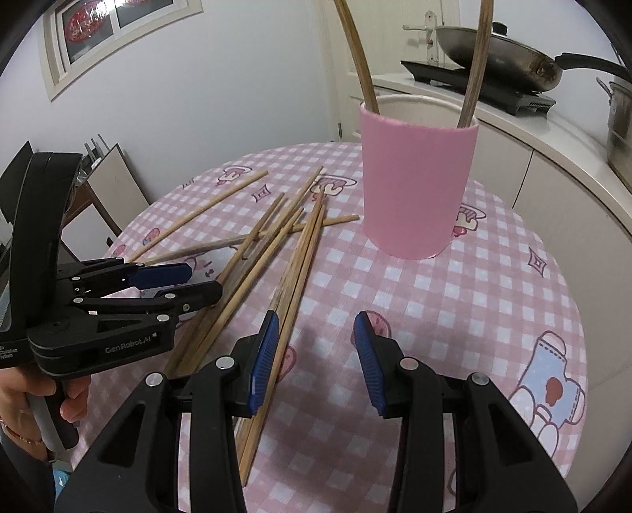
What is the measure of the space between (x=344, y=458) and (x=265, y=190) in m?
0.272

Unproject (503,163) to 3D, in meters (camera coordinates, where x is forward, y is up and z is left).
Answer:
(0.274, 0.145, -0.290)

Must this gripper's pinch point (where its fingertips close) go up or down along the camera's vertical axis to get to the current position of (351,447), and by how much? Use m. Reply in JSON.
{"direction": "down", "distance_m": 0.070}

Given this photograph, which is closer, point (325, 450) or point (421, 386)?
point (421, 386)

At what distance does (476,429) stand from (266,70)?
1.641 metres

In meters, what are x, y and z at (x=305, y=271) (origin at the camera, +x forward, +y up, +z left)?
(0.187, -0.011, 0.007)

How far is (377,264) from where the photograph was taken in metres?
0.187

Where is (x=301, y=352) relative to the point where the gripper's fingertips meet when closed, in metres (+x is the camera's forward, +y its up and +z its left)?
(0.021, -0.025, 0.010)

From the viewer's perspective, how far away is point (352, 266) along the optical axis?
0.189m

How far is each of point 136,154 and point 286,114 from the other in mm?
998

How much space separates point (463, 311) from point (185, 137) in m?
1.579

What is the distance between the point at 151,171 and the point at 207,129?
0.441 metres

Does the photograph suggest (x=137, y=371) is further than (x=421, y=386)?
Yes

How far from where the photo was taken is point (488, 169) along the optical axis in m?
0.304

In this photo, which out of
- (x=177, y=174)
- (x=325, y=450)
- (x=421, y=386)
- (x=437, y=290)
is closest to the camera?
(x=421, y=386)

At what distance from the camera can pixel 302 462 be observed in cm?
10.3

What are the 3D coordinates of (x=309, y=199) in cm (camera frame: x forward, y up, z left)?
(25.4, 6.2, 0.6)

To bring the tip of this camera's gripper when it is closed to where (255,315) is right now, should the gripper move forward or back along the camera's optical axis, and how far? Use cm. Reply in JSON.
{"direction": "forward", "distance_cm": 4.3}

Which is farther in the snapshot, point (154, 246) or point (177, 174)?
point (177, 174)

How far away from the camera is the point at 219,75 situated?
1040 millimetres

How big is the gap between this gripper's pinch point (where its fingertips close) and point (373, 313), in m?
0.050

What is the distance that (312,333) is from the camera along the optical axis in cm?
15.8

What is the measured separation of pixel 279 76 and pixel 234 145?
0.530 metres

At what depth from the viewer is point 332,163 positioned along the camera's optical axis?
298mm

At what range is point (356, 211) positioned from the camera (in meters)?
0.230

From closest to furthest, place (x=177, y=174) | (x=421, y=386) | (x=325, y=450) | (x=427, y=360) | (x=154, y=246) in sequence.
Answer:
(x=421, y=386)
(x=325, y=450)
(x=427, y=360)
(x=154, y=246)
(x=177, y=174)

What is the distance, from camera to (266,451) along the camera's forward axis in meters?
0.109
